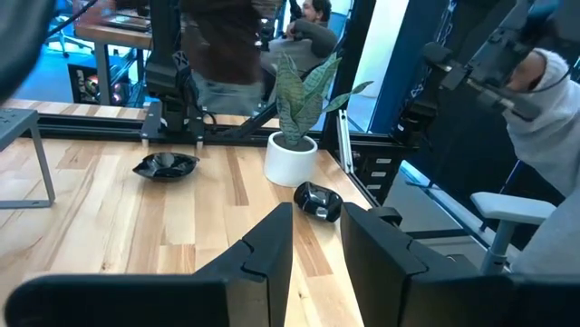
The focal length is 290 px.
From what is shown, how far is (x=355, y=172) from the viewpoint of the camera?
0.788 m

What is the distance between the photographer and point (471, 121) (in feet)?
6.741

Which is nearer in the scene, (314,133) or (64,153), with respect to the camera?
(64,153)

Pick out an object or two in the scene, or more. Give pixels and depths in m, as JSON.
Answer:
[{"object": "plant", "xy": [299, 100], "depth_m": 0.496}]

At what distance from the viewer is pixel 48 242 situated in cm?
35.1

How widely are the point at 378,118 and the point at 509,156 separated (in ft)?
5.473

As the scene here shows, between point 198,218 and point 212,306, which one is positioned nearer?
point 212,306

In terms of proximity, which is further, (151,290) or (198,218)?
(198,218)

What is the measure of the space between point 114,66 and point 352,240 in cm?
255.1

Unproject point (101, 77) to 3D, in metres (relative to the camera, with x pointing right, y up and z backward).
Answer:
(-1.146, 0.535, -1.753)

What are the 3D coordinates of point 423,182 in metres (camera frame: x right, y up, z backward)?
(1.102, -0.130, -2.451)

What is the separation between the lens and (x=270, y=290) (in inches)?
2.39

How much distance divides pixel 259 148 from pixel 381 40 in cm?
308.0

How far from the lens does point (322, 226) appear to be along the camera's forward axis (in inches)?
18.78

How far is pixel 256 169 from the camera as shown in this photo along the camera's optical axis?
59.4 centimetres

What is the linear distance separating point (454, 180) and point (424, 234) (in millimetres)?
565

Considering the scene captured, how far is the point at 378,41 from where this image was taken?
326.4 cm

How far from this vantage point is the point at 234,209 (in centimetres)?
47.3
